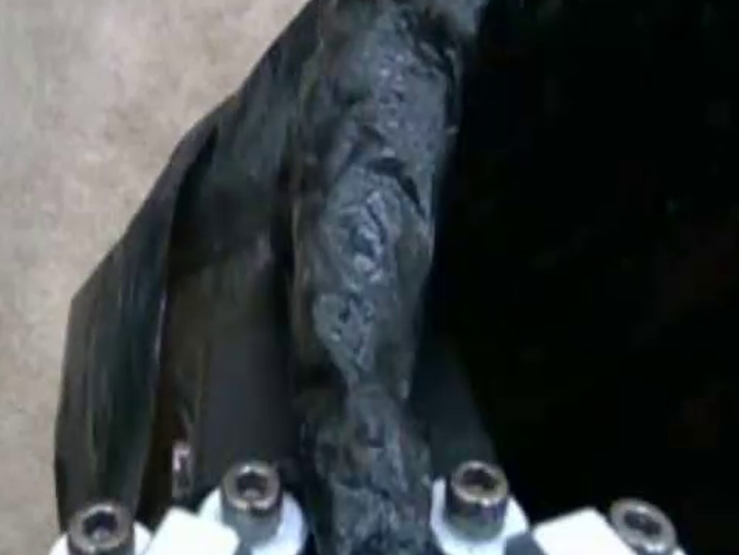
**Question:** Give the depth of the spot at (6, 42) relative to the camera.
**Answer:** 630 mm

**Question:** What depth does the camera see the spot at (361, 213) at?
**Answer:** 110 mm

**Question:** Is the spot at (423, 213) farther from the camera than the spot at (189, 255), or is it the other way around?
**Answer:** The spot at (189, 255)

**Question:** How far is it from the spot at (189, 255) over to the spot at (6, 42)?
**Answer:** 585 mm

